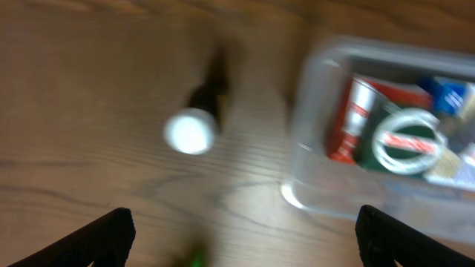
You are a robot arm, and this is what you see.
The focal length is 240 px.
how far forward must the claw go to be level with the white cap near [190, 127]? about 3.2 inches
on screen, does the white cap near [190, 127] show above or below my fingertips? above
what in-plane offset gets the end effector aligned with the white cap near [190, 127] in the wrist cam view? left: 1.3 inches; up: 0.1 inches
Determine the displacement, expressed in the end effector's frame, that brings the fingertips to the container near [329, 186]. right: 4.4 inches; down: 4.6 inches; forward: 6.6 inches
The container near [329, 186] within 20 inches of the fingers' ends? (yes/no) yes
